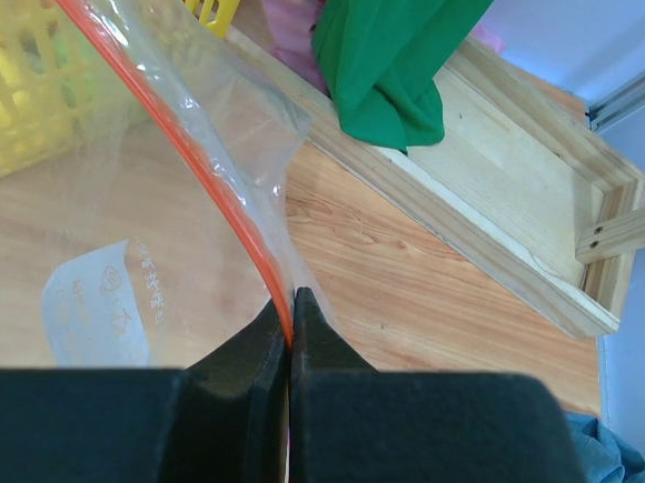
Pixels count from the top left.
Query: Of the point at column 291, row 346 and the point at column 308, row 58, which lies nearer to the camera? Answer in a sentence.
Result: The point at column 291, row 346 and the point at column 308, row 58 differ in depth, and the closer of them is the point at column 291, row 346.
Query: How far would I have to move to get from the point at column 537, row 3 to the point at column 291, row 346 in a straight line? Answer in a sentence.
Result: A straight line from the point at column 537, row 3 to the point at column 291, row 346 would be 25.2 inches long.
Query: In three-dimensional space, how far apart are the point at column 503, row 158 and the point at column 308, row 58? Answer in a sentence.
Result: The actual distance between the point at column 503, row 158 and the point at column 308, row 58 is close to 11.0 inches.
Query: the point at column 472, row 223 further from lens than the point at column 548, row 36
Answer yes or no.
Result: no
Query: As seen in the photo, which lies farther from the camera: the point at column 400, row 13 or the point at column 537, row 3? Answer in a sentence.
Result: Comparing the point at column 400, row 13 with the point at column 537, row 3, the object at greater depth is the point at column 537, row 3.
Query: In this image, is the point at column 503, row 158 over 16 inches away from the camera? Answer yes or no.
Result: yes
